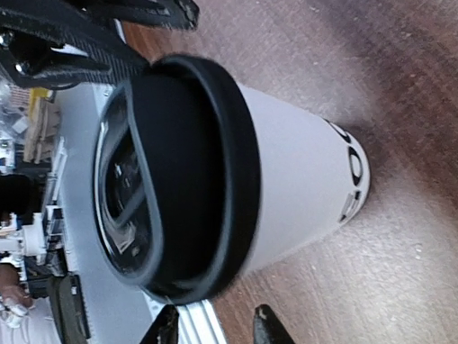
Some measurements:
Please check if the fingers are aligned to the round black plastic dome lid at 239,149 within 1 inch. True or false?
False.

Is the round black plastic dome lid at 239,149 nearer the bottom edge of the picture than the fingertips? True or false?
False.

